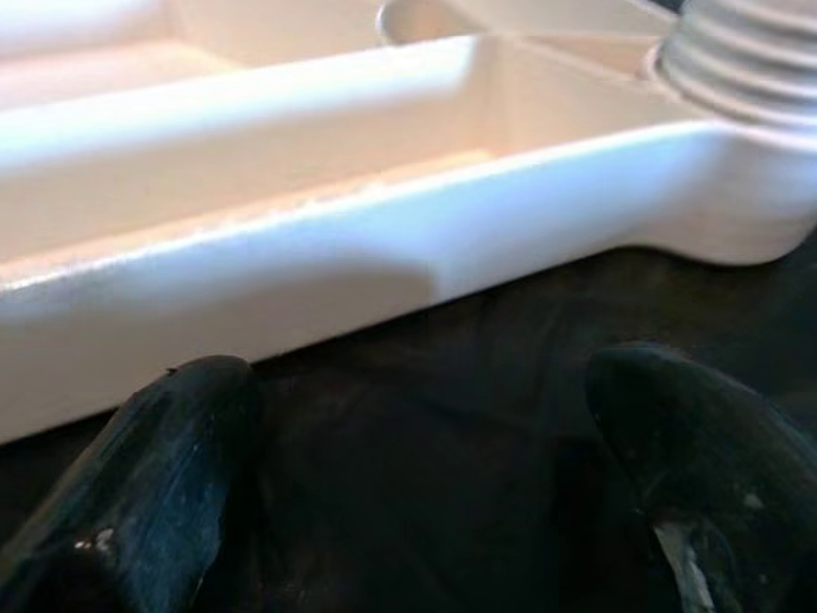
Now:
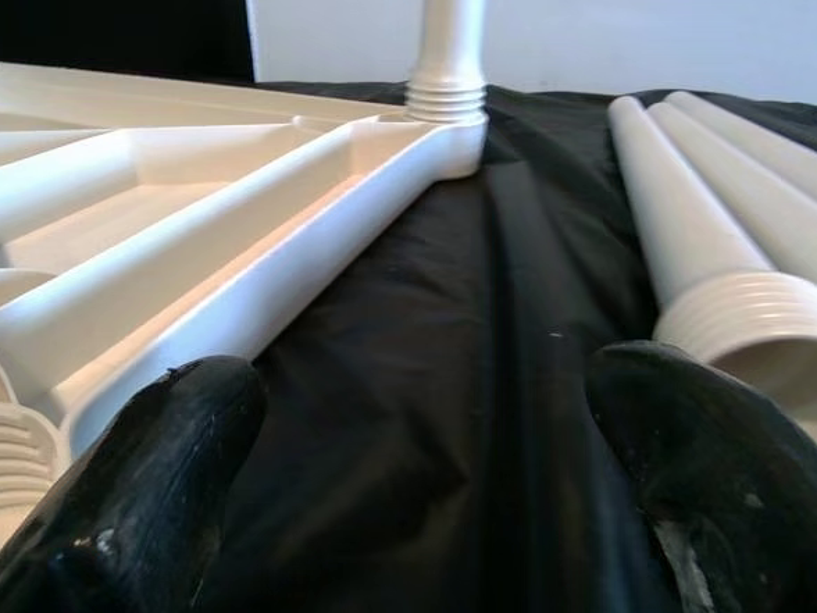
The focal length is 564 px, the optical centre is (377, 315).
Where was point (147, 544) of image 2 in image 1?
on the gripper
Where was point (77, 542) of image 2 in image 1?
on the gripper
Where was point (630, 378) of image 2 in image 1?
on the gripper
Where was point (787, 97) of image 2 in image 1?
out of view
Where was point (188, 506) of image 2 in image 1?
on the gripper
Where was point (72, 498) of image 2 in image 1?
on the gripper
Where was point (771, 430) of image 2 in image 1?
on the gripper
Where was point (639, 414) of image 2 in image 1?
on the gripper
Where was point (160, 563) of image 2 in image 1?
on the gripper
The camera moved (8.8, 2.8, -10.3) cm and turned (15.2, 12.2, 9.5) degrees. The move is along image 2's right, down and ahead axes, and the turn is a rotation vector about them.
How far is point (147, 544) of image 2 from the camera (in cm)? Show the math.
In image 1: it moves with the camera, so can't triangulate
Depth ≈ 6.1 cm
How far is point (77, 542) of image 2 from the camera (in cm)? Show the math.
In image 1: it moves with the camera, so can't triangulate
Depth ≈ 5.6 cm
